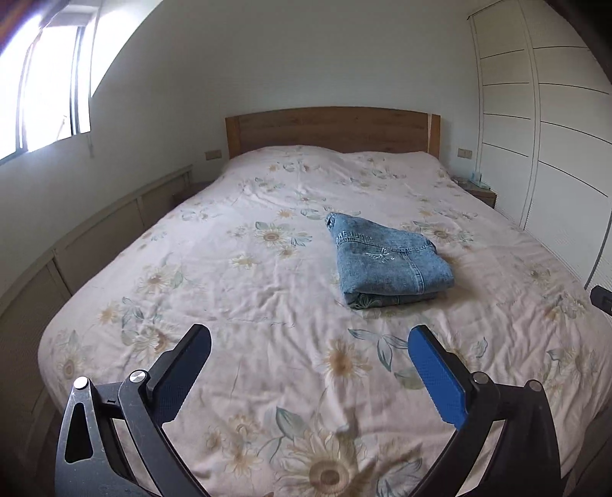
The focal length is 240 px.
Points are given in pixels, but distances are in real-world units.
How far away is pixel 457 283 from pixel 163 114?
7.117 feet

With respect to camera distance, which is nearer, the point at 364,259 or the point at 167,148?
the point at 364,259

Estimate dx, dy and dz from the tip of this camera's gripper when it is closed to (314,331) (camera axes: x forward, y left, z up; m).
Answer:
(0.281, -0.010, -0.100)

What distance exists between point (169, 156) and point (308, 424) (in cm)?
211.0

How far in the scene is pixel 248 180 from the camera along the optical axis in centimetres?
133.3

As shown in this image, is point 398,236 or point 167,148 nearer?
point 398,236

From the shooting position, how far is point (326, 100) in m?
1.62

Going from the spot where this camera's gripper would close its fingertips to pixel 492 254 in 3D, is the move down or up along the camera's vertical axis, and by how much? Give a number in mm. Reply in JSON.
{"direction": "up", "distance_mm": 41}

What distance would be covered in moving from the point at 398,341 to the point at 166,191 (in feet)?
6.65

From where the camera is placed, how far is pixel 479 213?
0.85 m

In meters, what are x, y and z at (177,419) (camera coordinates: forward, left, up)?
(0.250, 0.199, -0.247)

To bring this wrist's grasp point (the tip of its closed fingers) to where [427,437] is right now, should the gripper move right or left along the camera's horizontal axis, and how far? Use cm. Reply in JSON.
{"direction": "right", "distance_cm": 16.1}

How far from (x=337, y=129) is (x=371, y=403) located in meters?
1.91

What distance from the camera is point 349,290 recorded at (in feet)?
1.40

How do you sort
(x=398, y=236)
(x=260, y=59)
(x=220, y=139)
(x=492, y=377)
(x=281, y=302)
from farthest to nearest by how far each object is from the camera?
(x=220, y=139), (x=260, y=59), (x=398, y=236), (x=281, y=302), (x=492, y=377)

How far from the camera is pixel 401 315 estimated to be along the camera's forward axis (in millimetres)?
427

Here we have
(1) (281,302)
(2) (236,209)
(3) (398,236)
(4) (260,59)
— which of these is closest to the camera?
(1) (281,302)

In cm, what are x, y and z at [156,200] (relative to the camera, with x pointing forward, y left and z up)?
(156.2, 122.6, 45.8)

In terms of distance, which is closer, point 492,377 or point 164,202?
point 492,377

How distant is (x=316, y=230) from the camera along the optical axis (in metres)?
0.76

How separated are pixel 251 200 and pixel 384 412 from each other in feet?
3.32

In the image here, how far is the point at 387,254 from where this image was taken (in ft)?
1.71

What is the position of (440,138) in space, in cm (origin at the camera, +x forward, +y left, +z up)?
(161.8, -114.2, 103.4)

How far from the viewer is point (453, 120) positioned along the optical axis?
155.0 cm

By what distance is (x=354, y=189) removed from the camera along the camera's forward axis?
3.743 ft

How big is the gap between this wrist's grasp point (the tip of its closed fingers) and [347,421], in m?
0.23

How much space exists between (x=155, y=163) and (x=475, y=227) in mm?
2084
